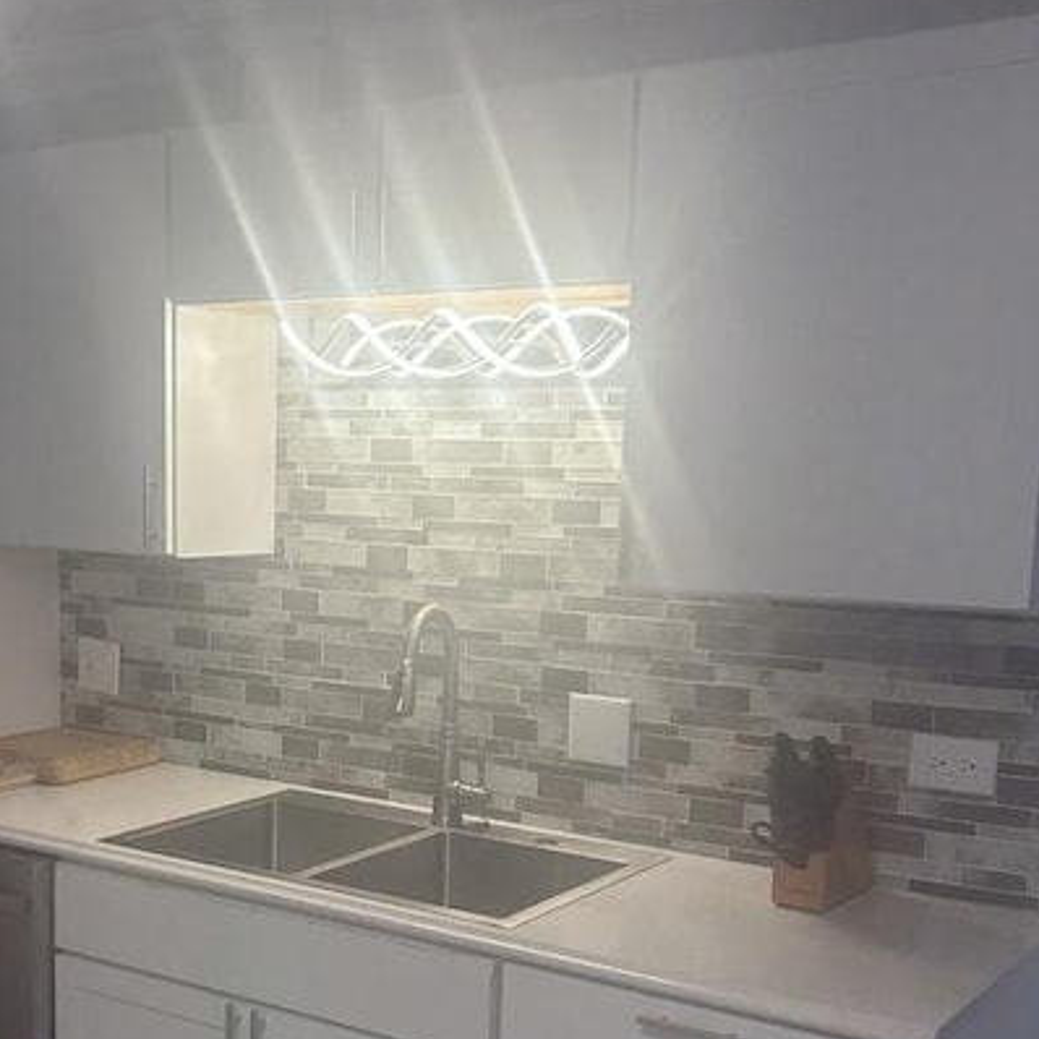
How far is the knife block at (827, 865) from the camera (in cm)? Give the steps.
Endpoints: (775, 907), (867, 823)
Real size ≈ 18.6 cm
Size in pixels = √((867 − 775)² + (907 − 823)²) = 125 px
Focal length ≈ 1660 px
Distance from the camera = focal length × real size ÷ size in pixels = 1660 × 18.6 ÷ 125 = 247.0 cm
